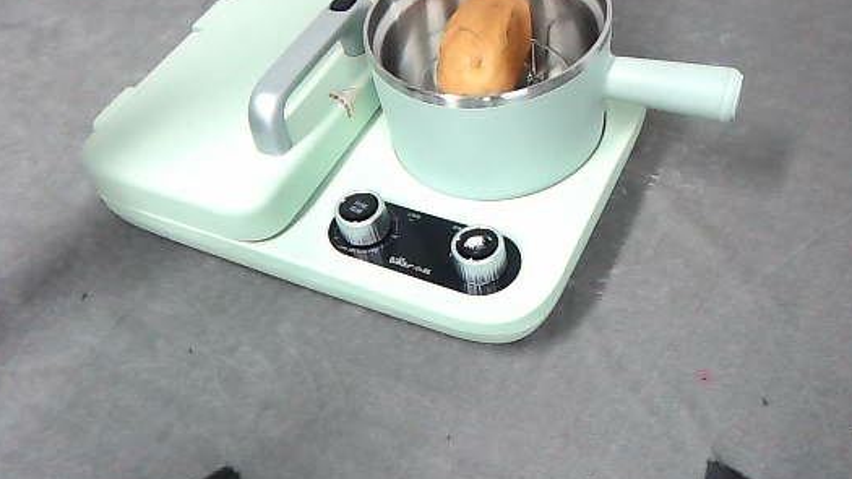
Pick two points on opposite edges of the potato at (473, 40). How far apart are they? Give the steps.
True size ≈ 5.9 cm
Edges: (443, 38), (530, 45)
Size in pixels = √((530 − 443)² + (45 − 38)²) = 87 px
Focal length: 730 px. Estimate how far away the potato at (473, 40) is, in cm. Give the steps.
Depth = focal length × true size / size in pixels = 730 × 5.9 / 87 = 49.5 cm
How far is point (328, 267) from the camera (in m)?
0.47
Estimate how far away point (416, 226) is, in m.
0.48
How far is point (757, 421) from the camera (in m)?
0.44
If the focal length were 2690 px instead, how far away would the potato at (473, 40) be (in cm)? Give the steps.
Depth = focal length × true size / size in pixels = 2690 × 5.9 / 87 = 182.4 cm
